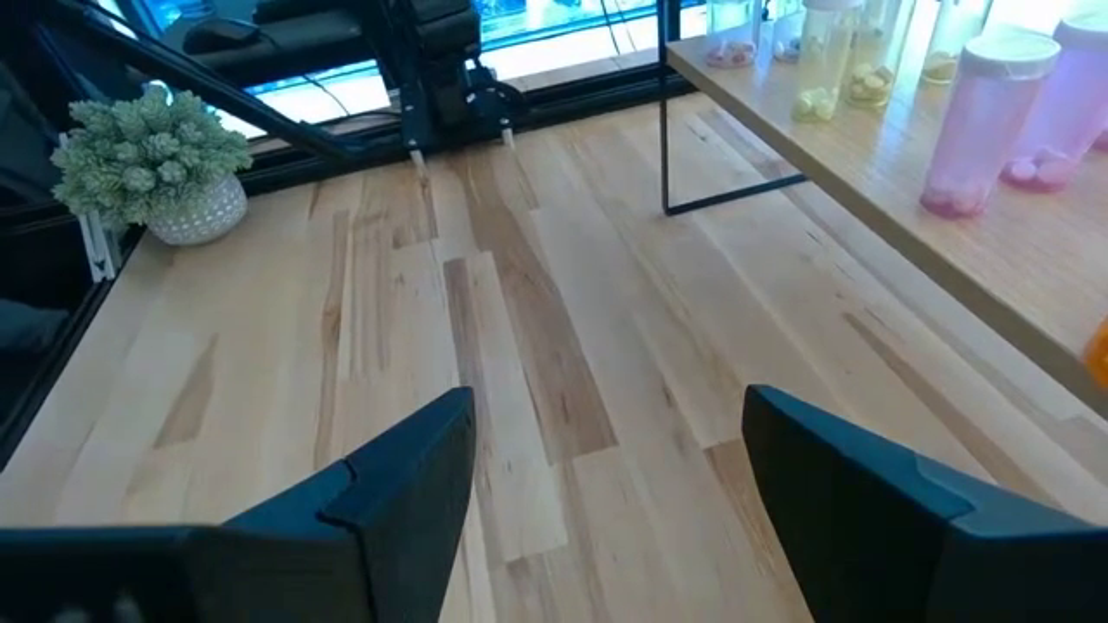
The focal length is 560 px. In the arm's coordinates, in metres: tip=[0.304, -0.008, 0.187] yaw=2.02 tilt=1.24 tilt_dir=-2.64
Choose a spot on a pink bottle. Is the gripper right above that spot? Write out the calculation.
Pink bottle: pixel (1006, 63)
Spot straight below the gripper: below the picture
Offset right in the picture ≈ 0.136 m
Offset up in the picture ≈ 0.122 m
Picture right, in the arm's axes = (cos(yaw), sin(yaw)) = (cos(2.02), sin(2.02)) = (-0.434, 0.901)
Picture up, in the arm's axes = (-sin(yaw), cos(yaw)) = (-0.901, -0.434)
Move = offset right × picture right + offset up × picture up = 0.136 × (-0.434, 0.901) + 0.122 × (-0.901, -0.434) = (-0.169, 0.070) m
Goal = tip + move = (0.304, -0.008) + (-0.169, 0.070) = (0.135, 0.062) m
Distance to move = √((-0.169)² + 0.070²) = 0.183 m
Lined up (within 0.02 m)? 0.183 ≥ 0.02, so no
